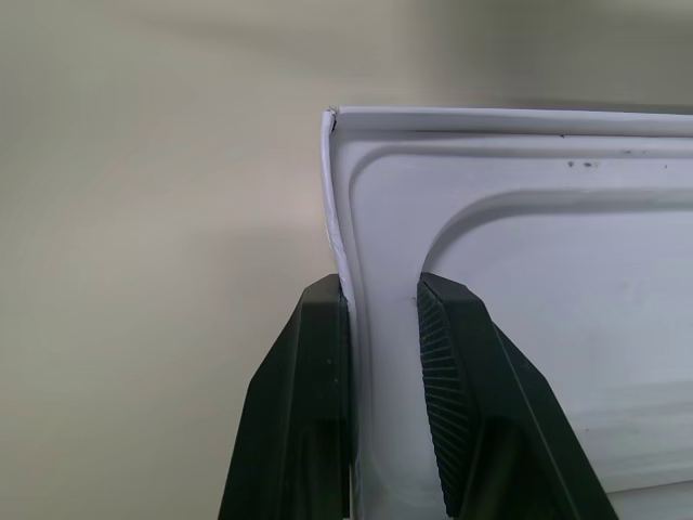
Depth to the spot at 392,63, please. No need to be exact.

13 centimeters

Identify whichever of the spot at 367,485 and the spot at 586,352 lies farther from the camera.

The spot at 586,352

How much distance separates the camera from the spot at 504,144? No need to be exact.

11 centimeters

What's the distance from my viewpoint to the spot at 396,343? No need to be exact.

9 centimeters

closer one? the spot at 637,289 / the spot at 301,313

The spot at 301,313

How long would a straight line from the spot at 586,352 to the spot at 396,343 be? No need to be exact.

5 centimeters

